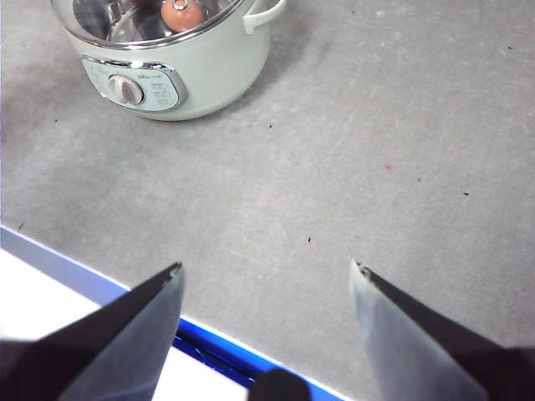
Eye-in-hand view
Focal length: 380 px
> The gripper should point straight at the blue strip at (210, 342). How far must it move in each in-plane direction (centimetres)? Roughly is fine. Count right and down as positive.
[-6, +20]
> Give the depth of the blue strip at (210, 342) relative to the camera. (in centimetres) Roughly is fine.
38
